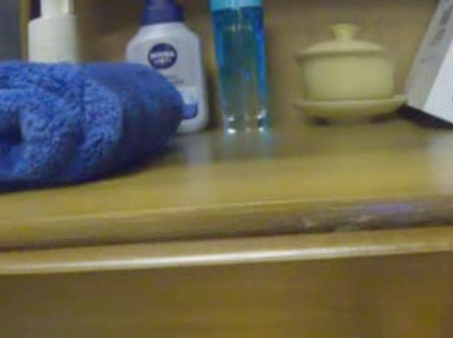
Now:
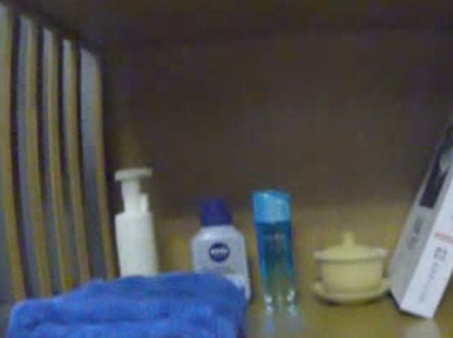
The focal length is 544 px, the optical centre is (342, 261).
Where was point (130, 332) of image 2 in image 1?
out of view
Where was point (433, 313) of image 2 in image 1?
out of view
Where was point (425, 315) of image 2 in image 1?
out of view
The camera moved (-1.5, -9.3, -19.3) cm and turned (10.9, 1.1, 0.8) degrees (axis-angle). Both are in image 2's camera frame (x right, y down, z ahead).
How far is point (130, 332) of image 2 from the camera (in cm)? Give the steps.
Match in image 1: out of view, so can't triangulate
Depth by eye ≈ 37.9 cm
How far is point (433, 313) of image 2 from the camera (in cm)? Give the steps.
Match in image 1: out of view, so can't triangulate
Depth by eye ≈ 54.4 cm
